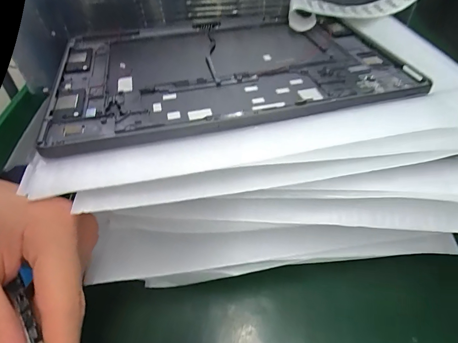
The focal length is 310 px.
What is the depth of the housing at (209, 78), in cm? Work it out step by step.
Opposite edges: (36, 145), (429, 80)
Actual size ~ 32.2 cm
Size in the image = sqrt((429 - 36)**2 + (145 - 80)**2) = 398 px
Depth = focal length * actual size / size in the image = 310 * 32.2 / 398 = 25.1 cm
